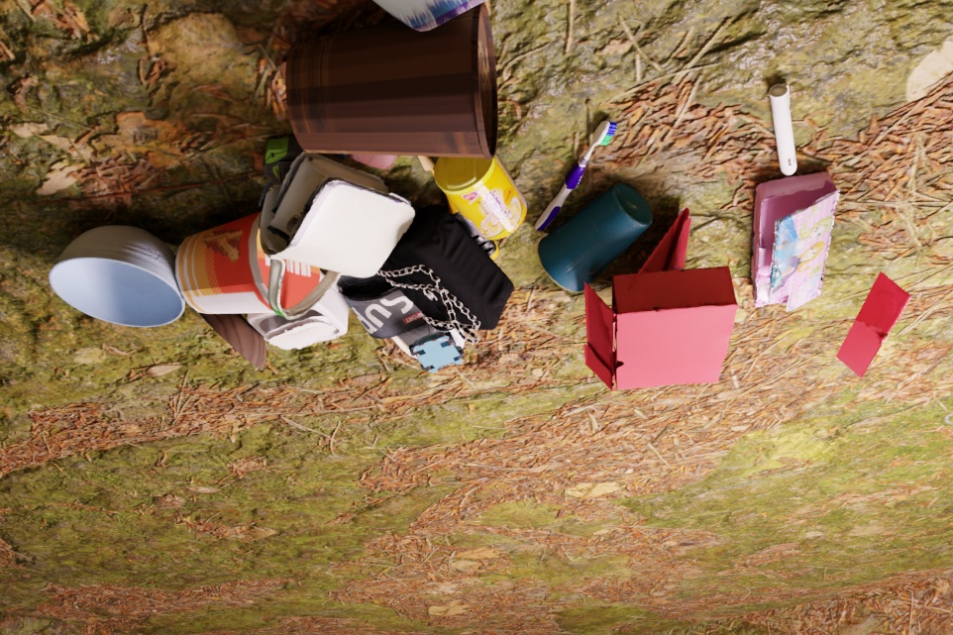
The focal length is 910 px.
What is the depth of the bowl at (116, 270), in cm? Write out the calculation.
Opposite edges: (48, 275), (175, 276)
Physical span across the line of sight ≈ 14.7 cm
Span in the image = √((175 - 48)² + (276 - 275)²) = 127 px
Distance from the camera = focal length · physical span / span in the image = 910 · 14.7 / 127 = 105.3 cm
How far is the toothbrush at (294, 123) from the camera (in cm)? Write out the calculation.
Opposite edges: (283, 62), (341, 155)
Physical span across the line of sight ≈ 10.8 cm
Span in the image = √((341 - 283)² + (155 - 62)²) = 110 px
Distance from the camera = focal length · physical span / span in the image = 910 · 10.8 / 110 = 89.3 cm
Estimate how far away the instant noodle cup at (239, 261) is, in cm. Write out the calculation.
Opposite edges: (175, 272), (321, 272)
Physical span across the line of sight ≈ 16.6 cm
Span in the image = 321 - 175 = 146 px
Distance from the camera = focal length · physical span / span in the image = 910 · 16.6 / 146 = 103.5 cm
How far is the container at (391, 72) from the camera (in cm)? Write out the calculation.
Opposite edges: (285, 83), (497, 83)
Physical span across the line of sight ≈ 18.7 cm
Span in the image = 497 - 285 = 212 px
Distance from the camera = focal length · physical span / span in the image = 910 · 18.7 / 212 = 80.3 cm
